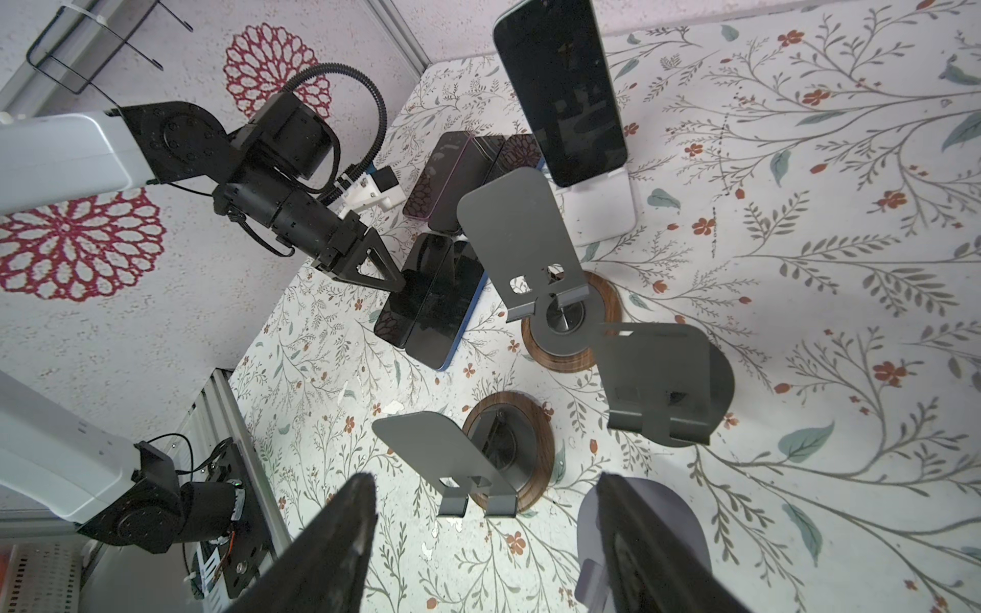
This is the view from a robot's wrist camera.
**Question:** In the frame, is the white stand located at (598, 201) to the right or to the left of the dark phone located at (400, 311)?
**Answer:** Right.

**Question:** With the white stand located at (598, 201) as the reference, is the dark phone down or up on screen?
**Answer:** Down.

